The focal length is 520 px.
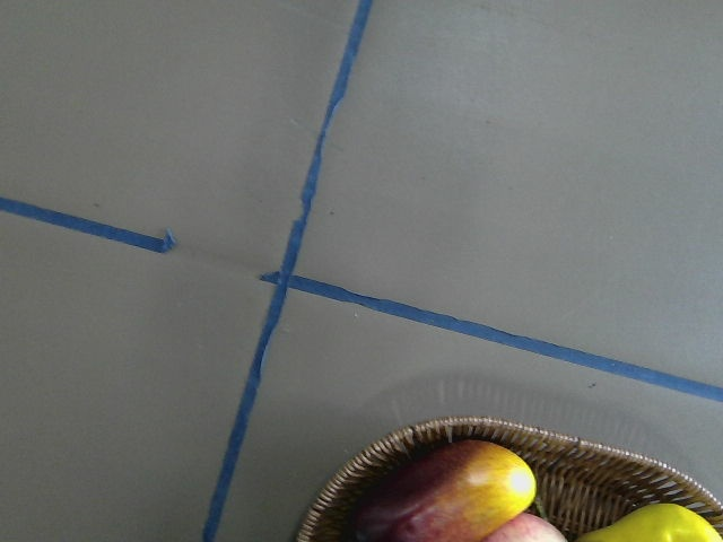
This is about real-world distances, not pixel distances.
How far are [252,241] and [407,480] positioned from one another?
0.201m

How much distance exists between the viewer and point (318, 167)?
397 millimetres

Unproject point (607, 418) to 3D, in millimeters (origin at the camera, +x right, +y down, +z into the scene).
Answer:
(181, 110, 386)

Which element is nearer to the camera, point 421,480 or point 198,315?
point 421,480

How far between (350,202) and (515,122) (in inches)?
5.53

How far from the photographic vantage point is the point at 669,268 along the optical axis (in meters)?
0.394

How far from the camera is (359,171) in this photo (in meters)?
0.397

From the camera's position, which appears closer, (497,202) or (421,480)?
(421,480)

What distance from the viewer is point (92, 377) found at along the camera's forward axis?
387 millimetres

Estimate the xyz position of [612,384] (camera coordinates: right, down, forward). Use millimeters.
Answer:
(186, 86, 388)

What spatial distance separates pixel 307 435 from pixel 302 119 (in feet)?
0.780

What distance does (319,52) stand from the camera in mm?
402

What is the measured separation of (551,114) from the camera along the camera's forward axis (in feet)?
1.312

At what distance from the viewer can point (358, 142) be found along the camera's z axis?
1.306ft

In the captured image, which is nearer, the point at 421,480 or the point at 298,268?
the point at 421,480

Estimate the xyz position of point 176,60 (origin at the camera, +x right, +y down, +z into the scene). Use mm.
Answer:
(-143, -161, 402)

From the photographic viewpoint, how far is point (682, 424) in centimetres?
38.6

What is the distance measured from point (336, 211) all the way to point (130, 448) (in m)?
0.232

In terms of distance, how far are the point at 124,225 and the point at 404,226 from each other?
0.693 ft

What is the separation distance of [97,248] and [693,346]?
45.3 centimetres

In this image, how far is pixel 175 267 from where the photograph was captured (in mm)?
392
